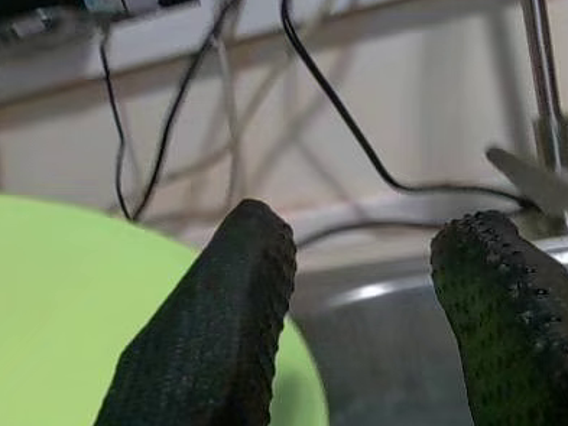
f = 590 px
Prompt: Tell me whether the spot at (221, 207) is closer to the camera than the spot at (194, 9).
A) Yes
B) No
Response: B) No

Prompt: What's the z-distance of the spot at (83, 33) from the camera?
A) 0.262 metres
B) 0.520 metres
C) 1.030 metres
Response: B) 0.520 metres

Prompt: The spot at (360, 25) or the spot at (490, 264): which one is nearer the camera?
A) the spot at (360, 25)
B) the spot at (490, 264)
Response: B) the spot at (490, 264)

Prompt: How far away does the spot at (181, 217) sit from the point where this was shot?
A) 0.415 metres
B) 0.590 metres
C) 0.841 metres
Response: B) 0.590 metres

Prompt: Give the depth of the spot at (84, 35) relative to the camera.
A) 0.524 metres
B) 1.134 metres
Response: A) 0.524 metres

